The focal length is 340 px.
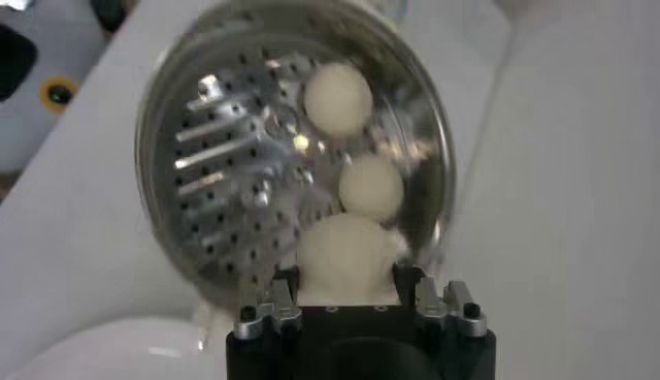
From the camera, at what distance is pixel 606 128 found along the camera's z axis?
1.572ft

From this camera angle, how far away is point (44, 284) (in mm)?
376

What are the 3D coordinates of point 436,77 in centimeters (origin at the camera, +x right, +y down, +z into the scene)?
(19.8, -22.4, 64.4)

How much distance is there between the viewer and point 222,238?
324 mm

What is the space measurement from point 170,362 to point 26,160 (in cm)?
70.9

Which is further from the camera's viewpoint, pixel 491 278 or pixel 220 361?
pixel 491 278

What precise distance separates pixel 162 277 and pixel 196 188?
18.1 centimetres

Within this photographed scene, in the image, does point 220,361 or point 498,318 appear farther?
point 498,318

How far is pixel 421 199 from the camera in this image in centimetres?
37.4

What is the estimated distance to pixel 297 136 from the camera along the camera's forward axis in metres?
0.360

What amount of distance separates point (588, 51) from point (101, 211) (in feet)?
2.507

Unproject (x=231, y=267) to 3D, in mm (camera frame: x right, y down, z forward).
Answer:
(-98, 69, 329)

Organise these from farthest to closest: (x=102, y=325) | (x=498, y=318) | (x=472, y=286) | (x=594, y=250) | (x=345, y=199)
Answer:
(x=472, y=286), (x=498, y=318), (x=594, y=250), (x=102, y=325), (x=345, y=199)

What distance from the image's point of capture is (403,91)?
378mm

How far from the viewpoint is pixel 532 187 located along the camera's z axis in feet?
1.783

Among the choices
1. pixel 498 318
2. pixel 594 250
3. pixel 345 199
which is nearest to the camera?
pixel 345 199

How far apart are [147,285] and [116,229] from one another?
7.8 cm

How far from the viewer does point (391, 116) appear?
41.0cm

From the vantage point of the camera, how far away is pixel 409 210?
15.07 inches

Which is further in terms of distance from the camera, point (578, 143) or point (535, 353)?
point (578, 143)

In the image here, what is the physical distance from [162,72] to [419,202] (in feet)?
0.897

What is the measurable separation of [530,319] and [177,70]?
0.519 meters

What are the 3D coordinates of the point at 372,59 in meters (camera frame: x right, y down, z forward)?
(0.044, -0.150, 0.371)
